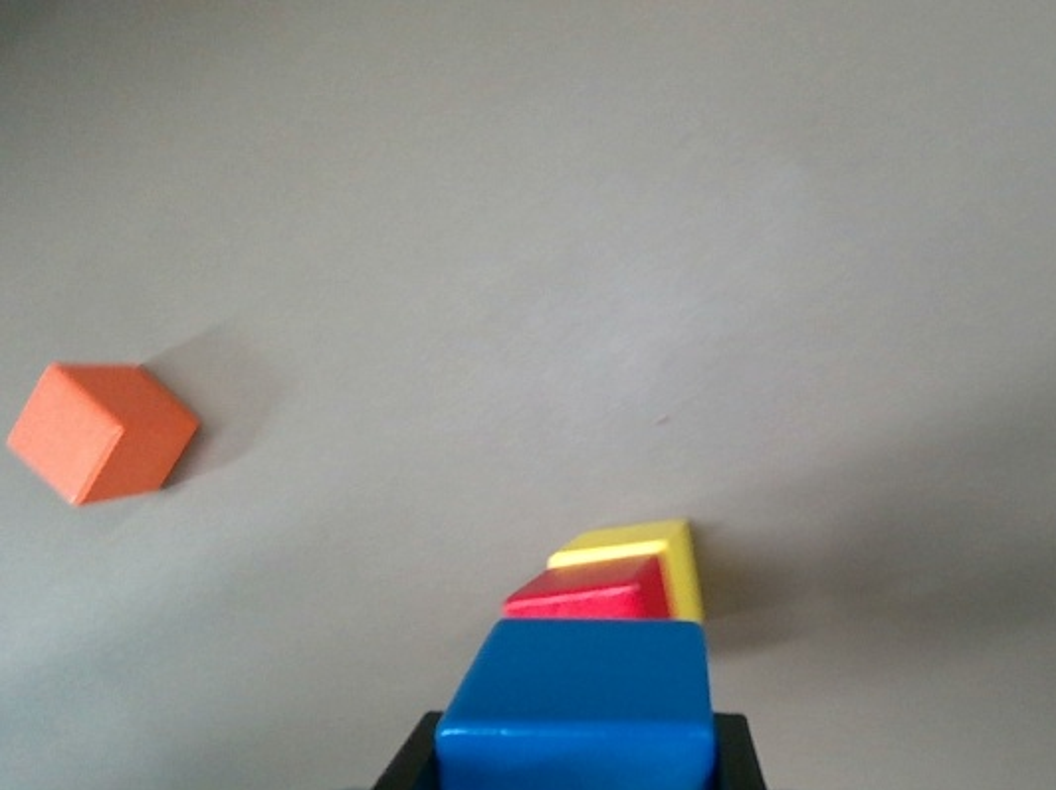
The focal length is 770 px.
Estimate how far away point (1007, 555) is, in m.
0.323
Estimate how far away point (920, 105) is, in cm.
30.8
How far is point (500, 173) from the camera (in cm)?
35.0
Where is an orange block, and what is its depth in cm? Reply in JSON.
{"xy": [104, 434], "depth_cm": 35.5}
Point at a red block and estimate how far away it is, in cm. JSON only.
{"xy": [623, 589], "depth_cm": 25.1}
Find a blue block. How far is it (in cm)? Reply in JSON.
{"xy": [575, 737], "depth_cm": 13.7}
